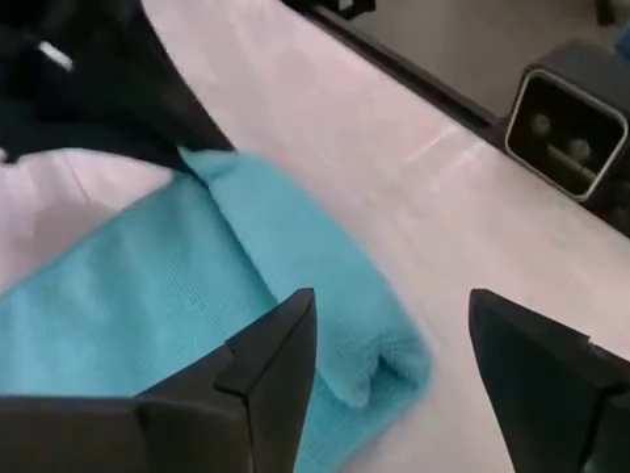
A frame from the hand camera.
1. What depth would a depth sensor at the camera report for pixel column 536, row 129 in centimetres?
16 centimetres.
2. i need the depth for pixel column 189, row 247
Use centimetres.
20 centimetres.
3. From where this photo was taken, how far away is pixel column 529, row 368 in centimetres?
7 centimetres.
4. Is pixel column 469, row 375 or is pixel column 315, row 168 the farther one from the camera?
Pixel column 315, row 168.
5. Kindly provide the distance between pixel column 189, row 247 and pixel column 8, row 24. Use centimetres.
10 centimetres.
